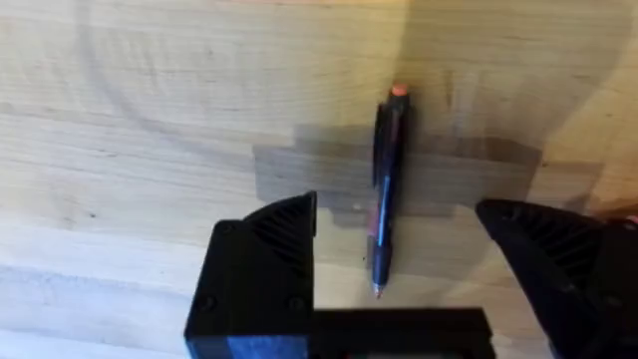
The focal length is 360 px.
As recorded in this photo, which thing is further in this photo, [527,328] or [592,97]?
[527,328]

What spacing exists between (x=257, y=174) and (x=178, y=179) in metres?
0.049

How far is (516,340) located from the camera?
26.5 cm

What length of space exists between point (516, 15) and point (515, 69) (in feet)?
0.076

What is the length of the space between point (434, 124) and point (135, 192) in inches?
7.10

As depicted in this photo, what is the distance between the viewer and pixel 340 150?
0.642 ft

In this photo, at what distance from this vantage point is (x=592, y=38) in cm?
15.6

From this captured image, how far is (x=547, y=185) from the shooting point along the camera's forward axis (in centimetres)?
19.6

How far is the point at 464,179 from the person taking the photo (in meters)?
0.198

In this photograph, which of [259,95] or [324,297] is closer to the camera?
[259,95]

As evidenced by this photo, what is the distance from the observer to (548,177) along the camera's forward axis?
0.632 ft

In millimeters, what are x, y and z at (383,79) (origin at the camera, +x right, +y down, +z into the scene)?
(32, -50, 173)

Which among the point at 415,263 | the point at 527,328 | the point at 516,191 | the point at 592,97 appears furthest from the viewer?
the point at 527,328

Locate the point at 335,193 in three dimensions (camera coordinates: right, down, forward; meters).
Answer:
(0.011, 0.006, 0.211)

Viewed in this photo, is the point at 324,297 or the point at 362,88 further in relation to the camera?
the point at 324,297

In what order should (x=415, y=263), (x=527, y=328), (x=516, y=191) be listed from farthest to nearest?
(x=527, y=328)
(x=415, y=263)
(x=516, y=191)

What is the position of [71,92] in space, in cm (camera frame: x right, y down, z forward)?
(-13.0, -4.8, 19.3)

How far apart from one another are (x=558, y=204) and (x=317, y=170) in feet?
0.443

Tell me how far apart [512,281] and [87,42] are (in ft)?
0.916

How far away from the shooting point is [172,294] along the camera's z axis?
0.274 meters

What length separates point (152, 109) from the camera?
0.194m

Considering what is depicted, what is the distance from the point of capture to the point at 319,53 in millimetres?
170

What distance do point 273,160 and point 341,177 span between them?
39 millimetres
